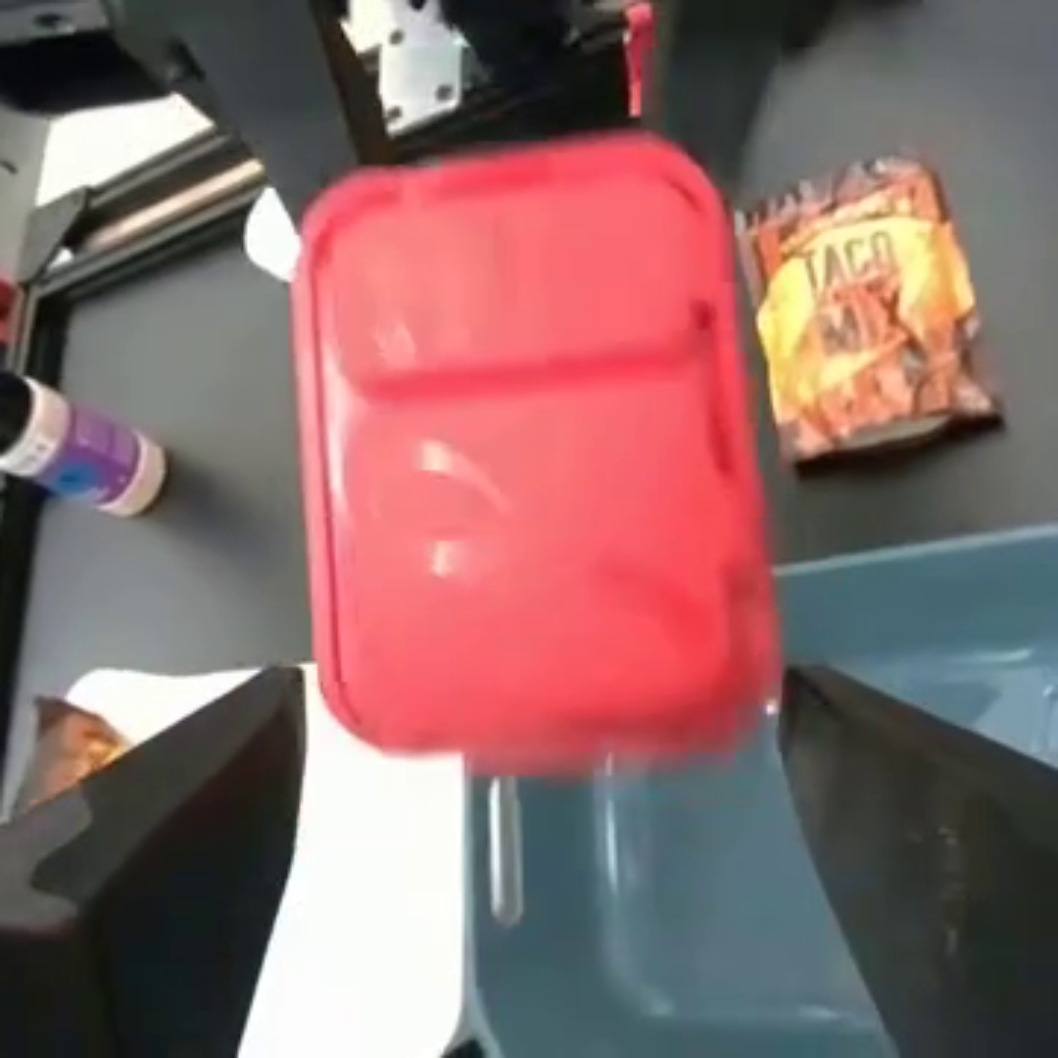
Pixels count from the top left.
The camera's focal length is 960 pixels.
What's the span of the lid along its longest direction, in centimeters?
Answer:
6.8
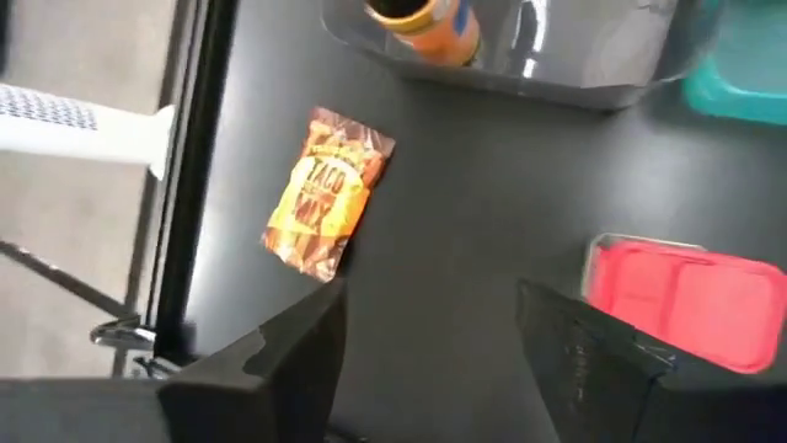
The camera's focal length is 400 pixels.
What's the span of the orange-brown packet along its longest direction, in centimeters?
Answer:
12.5
